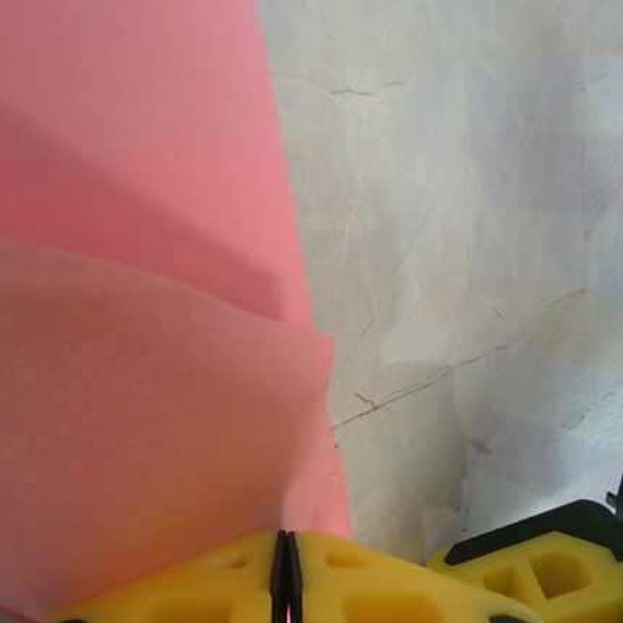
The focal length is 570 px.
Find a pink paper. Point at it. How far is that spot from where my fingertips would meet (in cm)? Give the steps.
Where the fingertips would meet: pixel (285, 559), depth ≈ 9.3 cm
Pink paper: pixel (56, 424), depth ≈ 6.3 cm
Forward = object depth − fingertip depth = 6.3 − 9.3 = -3.0 cm
Right of the fingertips ≈ -2.6 cm
Down from the fingertips ≈ -2.7 cm
Straight-line distance = √(forward² + right² + down²) = √((-3.0)² + (-2.6)² + (-2.7)²) = 4.8 cm
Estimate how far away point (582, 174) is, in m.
0.142
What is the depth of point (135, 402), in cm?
6.9
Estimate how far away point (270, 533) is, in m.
0.087
